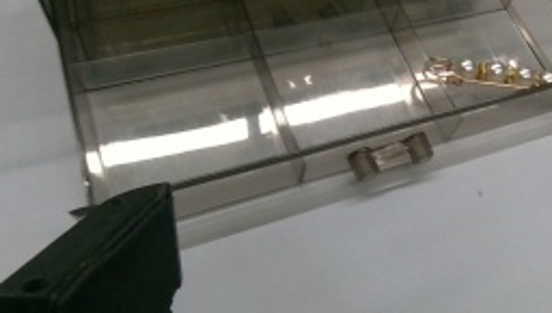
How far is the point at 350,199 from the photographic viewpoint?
189 mm

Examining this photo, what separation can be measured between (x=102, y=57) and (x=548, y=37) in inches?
8.74

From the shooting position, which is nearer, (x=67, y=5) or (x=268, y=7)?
(x=67, y=5)

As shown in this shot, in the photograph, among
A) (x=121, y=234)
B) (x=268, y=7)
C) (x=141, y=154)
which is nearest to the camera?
(x=121, y=234)

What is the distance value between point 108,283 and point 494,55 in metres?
0.250

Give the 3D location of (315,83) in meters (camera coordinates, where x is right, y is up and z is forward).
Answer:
(0.021, 0.038, 0.243)

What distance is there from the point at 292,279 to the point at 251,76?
120 mm

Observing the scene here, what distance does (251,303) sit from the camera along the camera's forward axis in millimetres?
160

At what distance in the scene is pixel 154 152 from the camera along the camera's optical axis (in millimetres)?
214

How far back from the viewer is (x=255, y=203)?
0.191 m

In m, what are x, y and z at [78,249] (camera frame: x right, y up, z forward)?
(-0.028, -0.013, 0.071)

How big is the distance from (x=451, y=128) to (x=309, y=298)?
96 mm

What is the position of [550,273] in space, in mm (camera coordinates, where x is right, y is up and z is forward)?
(100, -43, 158)

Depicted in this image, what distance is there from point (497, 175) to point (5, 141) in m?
0.217

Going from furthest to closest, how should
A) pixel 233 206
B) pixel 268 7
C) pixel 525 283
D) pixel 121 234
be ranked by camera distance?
pixel 268 7
pixel 233 206
pixel 525 283
pixel 121 234

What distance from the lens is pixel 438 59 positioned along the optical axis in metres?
0.251

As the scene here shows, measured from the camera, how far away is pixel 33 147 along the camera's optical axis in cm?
22.0

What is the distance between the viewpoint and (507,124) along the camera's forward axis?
0.697 ft

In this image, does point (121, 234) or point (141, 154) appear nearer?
point (121, 234)

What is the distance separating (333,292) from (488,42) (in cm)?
18.8

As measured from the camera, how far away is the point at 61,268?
0.066m

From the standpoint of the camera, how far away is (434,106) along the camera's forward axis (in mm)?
225
